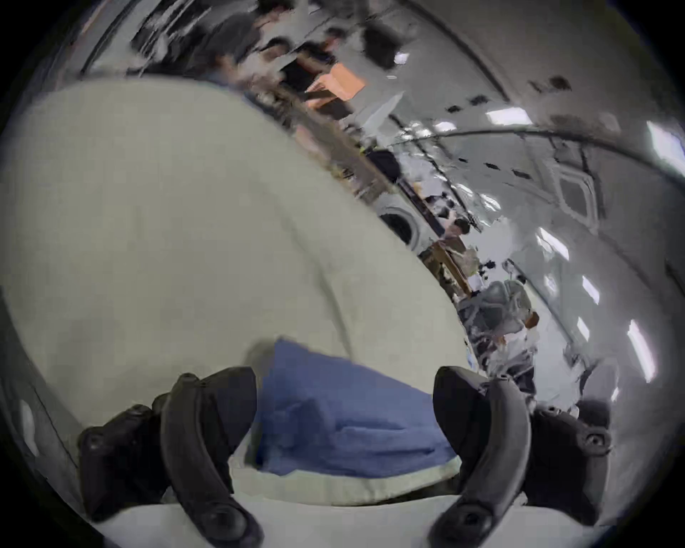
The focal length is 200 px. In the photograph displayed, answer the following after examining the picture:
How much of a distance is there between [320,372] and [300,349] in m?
0.031

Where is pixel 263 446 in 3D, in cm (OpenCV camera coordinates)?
(-6.1, 13.3, 11.2)

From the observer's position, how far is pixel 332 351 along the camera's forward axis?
23.0cm

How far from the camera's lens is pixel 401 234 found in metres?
1.529

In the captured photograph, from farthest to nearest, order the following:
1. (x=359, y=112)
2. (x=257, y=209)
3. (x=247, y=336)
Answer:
(x=359, y=112) → (x=257, y=209) → (x=247, y=336)

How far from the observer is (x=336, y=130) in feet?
3.121

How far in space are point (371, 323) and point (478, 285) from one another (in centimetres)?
229.9

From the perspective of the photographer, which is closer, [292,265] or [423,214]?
[292,265]

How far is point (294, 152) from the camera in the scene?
642 mm

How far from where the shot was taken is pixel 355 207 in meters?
0.792

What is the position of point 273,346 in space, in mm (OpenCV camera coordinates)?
(-66, 68, 177)

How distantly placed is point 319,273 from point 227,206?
0.162 meters

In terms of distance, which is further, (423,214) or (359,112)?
(359,112)

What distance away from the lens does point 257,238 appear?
24.3 cm

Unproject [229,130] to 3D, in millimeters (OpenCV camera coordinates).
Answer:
(-266, -338, 348)

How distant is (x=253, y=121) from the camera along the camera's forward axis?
527 millimetres

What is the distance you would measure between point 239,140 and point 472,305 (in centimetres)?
173.0

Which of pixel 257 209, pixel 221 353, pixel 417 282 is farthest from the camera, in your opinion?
pixel 417 282

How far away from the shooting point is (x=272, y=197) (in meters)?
0.326

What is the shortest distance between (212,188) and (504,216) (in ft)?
26.630

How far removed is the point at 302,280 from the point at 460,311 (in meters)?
1.592

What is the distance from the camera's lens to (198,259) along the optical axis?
0.162 m

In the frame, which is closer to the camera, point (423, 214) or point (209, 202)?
point (209, 202)
